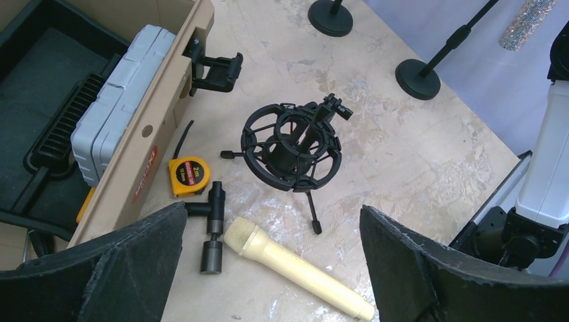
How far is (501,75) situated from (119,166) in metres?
0.741

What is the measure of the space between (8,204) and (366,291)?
0.470 meters

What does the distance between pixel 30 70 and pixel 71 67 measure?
1.76 inches

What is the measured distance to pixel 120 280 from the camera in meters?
0.087

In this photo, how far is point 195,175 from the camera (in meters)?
0.425

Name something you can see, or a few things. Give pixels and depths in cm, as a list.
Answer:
- cream microphone (295, 268): 38.9 cm
- yellow tape measure (188, 175): 42.2 cm
- black T-shaped fitting (213, 228): 39.8 cm

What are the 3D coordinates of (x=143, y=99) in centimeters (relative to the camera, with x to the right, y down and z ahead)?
(-14.5, -6.4, 28.6)

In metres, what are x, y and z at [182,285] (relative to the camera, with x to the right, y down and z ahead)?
(-0.140, 0.161, 0.378)

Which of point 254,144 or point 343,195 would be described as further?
point 343,195

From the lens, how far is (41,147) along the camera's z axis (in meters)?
0.318

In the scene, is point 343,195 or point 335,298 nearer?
point 335,298

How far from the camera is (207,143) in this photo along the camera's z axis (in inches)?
18.56

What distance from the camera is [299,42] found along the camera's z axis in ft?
2.051

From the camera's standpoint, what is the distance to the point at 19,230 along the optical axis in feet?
1.153

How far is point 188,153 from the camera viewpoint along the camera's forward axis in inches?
17.97

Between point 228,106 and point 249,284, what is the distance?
11.62 inches

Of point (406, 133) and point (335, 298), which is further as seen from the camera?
point (406, 133)

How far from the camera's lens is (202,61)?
0.374m
